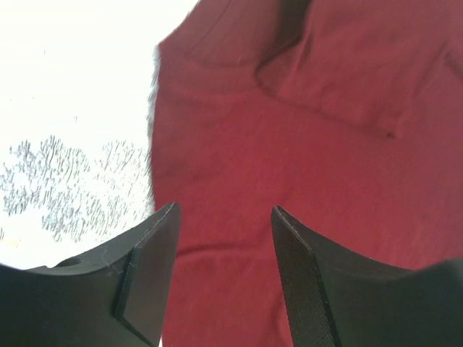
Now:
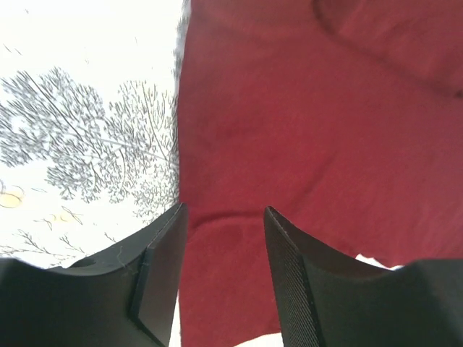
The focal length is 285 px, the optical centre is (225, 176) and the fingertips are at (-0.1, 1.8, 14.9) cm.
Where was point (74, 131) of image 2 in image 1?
[64, 185]
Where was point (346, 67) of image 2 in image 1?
[289, 119]
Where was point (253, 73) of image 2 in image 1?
[211, 130]
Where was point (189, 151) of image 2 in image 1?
[162, 194]
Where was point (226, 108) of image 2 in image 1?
[191, 158]
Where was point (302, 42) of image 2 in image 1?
[249, 103]
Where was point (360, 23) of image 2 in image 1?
[294, 87]
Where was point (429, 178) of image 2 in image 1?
[381, 206]
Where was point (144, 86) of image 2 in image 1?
[123, 145]
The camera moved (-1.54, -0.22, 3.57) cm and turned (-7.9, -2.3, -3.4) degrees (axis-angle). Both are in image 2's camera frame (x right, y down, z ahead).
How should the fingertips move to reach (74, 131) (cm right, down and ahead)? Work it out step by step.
In image 1: (64, 185)
Lens distortion: small
Without the rotation = (64, 185) rotated by (7.9, 2.3, 3.4) degrees = (79, 137)
Disparity in y = 137 - 131 = 6 px, too small to triangulate
Estimated depth ~ 14.9 cm
Right of the camera = (x - centre x) * depth / focal length = (74 - 225) * 14.9 / 285 = -7.9 cm
Down from the camera = (y - centre y) * depth / focal length = (131 - 176) * 14.9 / 285 = -2.4 cm
From the fingertips = (right, down, depth) - fingertips = (-7.9, -2.4, 14.9) - (-0.1, 1.8, 14.9) = (-7.8, -4.2, 0.0) cm
If I closed now, would that point be between the fingertips? no
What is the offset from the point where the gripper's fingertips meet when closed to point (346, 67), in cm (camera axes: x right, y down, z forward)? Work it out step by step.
In image 1: (289, 119)
Lens distortion: small
Without the rotation = (289, 119) rotated by (7.9, 2.3, 3.4) degrees = (308, 80)
Disparity in x = 308 - 346 = -38 px
Pixels from centre = 308 - 225 = 83 px
Depth = (focal length * move right - pixels from centre * move ahead) / disparity = (285 * (-1.54) - 83 * 3.57) / (-38) = (-438.9 - 296.31) / (-38) = -735.21 / (-38) = 19.3 cm
Right of the camera = (x - centre x) * depth / focal length = (346 - 225) * 19.3 / 285 = 8.2 cm
Down from the camera = (y - centre y) * depth / focal length = (67 - 176) * 19.3 / 285 = -7.4 cm
From the fingertips = (right, down, depth) - fingertips = (8.2, -7.4, 19.3) - (-0.1, 1.8, 14.9) = (8.3, -9.2, 4.4) cm
If I closed now, would that point be between the fingertips? no
